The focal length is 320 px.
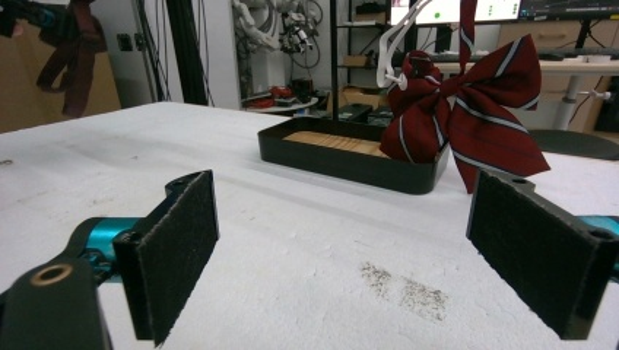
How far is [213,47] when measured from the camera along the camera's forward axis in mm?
2311

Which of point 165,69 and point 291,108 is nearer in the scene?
point 165,69

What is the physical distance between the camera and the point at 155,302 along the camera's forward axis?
65mm

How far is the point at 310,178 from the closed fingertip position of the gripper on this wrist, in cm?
20.7

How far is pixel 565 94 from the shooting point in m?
1.521

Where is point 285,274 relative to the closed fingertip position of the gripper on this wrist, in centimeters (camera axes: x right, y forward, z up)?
(-2.3, 8.1, -5.5)

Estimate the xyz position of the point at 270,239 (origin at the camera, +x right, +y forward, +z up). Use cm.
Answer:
(-2.8, 22.7, -4.7)

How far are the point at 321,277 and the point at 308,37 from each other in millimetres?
3194

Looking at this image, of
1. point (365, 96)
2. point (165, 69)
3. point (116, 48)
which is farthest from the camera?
point (365, 96)

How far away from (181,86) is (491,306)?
1532 mm

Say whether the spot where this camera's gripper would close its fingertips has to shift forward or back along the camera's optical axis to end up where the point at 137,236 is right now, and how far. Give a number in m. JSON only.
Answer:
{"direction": "back", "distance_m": 0.050}

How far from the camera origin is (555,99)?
1581mm

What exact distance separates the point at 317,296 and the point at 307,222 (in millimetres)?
76

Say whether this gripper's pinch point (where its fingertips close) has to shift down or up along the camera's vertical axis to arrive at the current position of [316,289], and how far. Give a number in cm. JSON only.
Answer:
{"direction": "down", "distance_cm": 5.9}

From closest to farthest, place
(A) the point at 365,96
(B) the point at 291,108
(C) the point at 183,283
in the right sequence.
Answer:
1. (C) the point at 183,283
2. (A) the point at 365,96
3. (B) the point at 291,108

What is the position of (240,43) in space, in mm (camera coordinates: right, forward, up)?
(-608, 2780, 1156)

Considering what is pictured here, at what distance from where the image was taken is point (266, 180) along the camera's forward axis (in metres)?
0.317

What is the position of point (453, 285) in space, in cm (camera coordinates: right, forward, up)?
(8.2, 18.0, -6.3)

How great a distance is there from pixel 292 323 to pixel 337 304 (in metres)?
0.027

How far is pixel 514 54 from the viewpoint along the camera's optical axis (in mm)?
233

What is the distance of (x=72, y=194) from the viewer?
30.0 centimetres

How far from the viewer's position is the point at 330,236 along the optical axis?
0.745 feet

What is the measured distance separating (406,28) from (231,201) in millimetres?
225

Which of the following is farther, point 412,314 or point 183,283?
point 412,314

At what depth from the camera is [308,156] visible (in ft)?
1.072

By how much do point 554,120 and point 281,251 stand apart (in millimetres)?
1888

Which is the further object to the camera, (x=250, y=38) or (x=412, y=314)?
(x=250, y=38)
